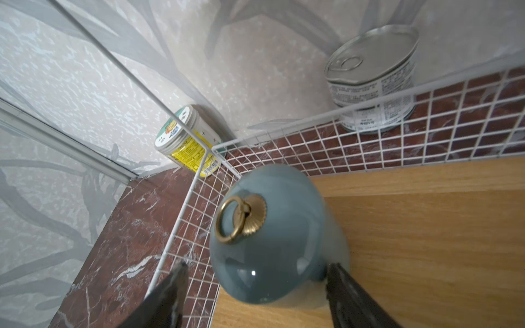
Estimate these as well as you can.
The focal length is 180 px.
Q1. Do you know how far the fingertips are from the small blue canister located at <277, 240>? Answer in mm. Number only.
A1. 21

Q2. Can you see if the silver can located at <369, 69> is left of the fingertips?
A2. no

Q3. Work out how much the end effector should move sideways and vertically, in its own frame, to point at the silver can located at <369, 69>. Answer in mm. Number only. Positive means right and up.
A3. [97, 87]

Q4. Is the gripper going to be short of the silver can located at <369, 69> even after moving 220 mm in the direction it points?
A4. no

